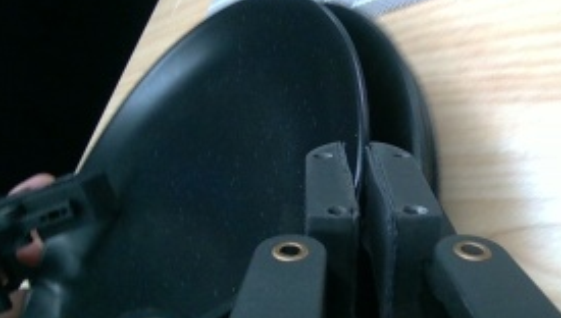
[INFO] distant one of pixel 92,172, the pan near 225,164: Pixel 92,172.
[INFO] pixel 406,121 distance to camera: 10.9 centimetres.
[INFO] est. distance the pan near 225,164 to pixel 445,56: 10.4 centimetres.
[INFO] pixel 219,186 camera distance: 19.9 centimetres.
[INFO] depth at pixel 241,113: 20.1 centimetres.
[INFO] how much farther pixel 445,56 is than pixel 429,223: 9.8 centimetres.
